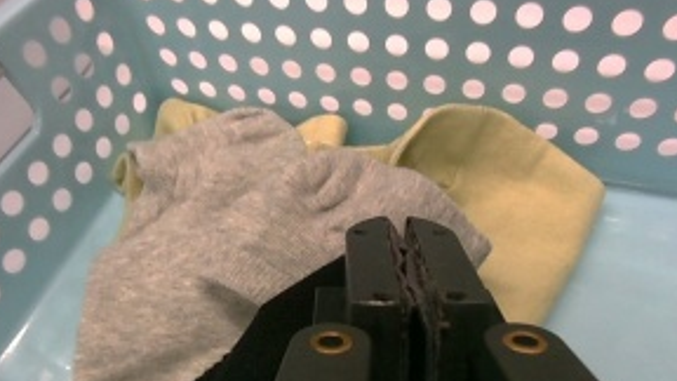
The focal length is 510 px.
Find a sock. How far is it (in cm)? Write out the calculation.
Pixel: (527, 196)
Opposite edges: (435, 109), (569, 269)
Size in pixels = √((569 − 435)² + (269 − 109)²) = 209 px
Actual size ≈ 7.3 cm
Distance = focal length × actual size ÷ size in pixels = 510 × 7.3 ÷ 209 = 17.8 cm
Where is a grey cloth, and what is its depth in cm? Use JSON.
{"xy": [250, 203], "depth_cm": 17.0}
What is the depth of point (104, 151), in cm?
21.9
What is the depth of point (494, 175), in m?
0.20
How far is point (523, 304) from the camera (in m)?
0.17
